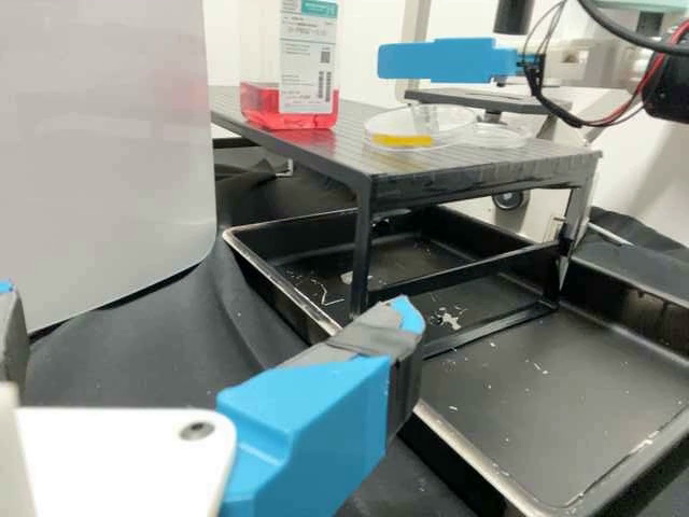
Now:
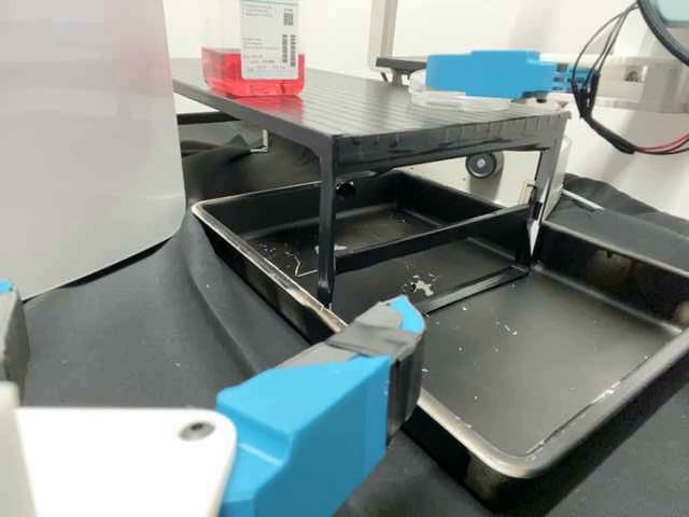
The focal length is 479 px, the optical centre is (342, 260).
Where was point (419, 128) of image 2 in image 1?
[453, 167]
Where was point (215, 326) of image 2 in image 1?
[245, 355]
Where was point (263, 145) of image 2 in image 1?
[287, 170]
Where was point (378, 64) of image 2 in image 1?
[406, 96]
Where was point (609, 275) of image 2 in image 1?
[641, 315]
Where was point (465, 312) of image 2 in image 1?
[493, 348]
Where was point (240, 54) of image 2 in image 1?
[278, 90]
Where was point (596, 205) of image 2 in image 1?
[623, 239]
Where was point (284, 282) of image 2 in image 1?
[314, 313]
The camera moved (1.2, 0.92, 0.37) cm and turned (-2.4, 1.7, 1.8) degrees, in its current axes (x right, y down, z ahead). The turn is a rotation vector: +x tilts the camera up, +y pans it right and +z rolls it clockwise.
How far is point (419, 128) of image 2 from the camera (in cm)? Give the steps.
Match in image 1: (453, 167)
Lens distortion: small
With the camera's turn undone = (453, 167) rotated by (2.4, -1.7, -1.8) degrees = (436, 143)
Disparity in x = 436 - 419 = 17 px
Pixels from centre = 436 - 342 = 94 px
Depth = (focal length * move right - pixels from centre * move ahead) / disparity = (479 * 1.2 - 94 * 0.37) / 17 = (574.8 - 34.78) / 17 = 540.02 / 17 = 31.8 cm
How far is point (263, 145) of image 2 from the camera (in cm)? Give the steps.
Match in image 1: (287, 170)
Lens distortion: small
With the camera's turn undone = (287, 170) rotated by (2.4, -1.7, -1.8) degrees = (269, 151)
Disparity in x = 269 - 263 = 6 px, too small to triangulate
Depth ~ 92.3 cm
